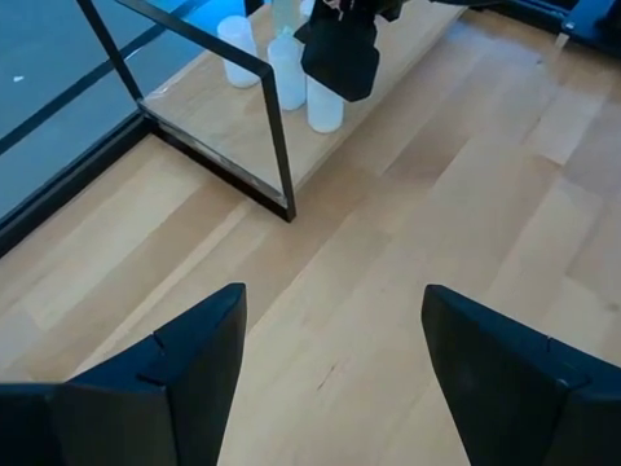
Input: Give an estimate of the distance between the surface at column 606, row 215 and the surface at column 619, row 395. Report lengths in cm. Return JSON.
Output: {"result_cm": 42.1}
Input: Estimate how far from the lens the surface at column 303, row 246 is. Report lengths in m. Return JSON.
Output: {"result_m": 0.394}
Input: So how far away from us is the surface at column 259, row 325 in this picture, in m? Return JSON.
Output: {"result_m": 0.358}
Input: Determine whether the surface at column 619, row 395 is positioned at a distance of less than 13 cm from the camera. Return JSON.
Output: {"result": true}
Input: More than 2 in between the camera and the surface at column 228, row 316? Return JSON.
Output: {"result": true}
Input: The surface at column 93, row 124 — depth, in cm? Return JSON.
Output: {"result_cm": 163.0}
